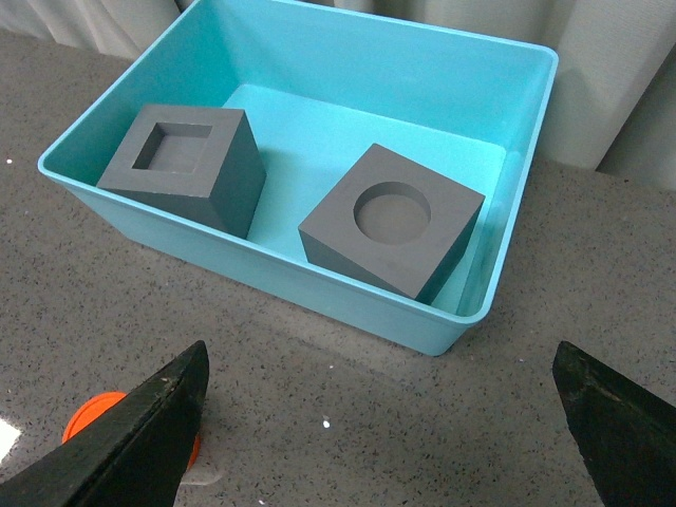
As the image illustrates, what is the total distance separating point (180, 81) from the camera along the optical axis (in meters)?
0.394

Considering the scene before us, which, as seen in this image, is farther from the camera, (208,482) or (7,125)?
(7,125)

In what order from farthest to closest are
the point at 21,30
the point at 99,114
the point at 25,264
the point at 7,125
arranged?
1. the point at 21,30
2. the point at 7,125
3. the point at 25,264
4. the point at 99,114

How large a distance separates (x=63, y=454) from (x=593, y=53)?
0.390 m

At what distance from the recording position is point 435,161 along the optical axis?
40.1 centimetres

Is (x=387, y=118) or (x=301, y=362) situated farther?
(x=387, y=118)

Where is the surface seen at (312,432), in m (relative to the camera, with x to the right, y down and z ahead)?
(-0.018, 0.121, 0.291)

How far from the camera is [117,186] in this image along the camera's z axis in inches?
12.03

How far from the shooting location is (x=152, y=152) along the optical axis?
336 mm

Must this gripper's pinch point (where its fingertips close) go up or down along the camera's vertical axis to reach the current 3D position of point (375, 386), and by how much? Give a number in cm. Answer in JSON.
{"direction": "down", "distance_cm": 6.9}

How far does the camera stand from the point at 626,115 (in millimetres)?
338

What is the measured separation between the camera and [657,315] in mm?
314

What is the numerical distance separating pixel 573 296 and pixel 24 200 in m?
0.513

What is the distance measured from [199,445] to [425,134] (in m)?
0.337

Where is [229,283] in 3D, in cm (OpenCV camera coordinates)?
(-9.1, 2.1, 35.2)

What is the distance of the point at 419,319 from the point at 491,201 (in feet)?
0.601

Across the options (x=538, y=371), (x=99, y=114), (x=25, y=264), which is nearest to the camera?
(x=538, y=371)

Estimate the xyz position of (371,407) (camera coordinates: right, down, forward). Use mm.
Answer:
(23, 105, 296)

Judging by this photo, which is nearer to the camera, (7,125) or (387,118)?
(387,118)

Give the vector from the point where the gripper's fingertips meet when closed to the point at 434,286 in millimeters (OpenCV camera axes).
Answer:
(58, -3, 188)

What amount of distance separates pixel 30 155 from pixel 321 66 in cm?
32.7

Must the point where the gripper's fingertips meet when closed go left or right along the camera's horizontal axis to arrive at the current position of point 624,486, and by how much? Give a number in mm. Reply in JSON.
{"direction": "right", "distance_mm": 46}

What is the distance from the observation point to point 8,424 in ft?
1.012

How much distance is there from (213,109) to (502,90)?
243mm

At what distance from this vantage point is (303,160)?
1.352 feet

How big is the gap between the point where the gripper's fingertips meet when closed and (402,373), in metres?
0.218

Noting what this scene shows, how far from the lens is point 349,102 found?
437 mm
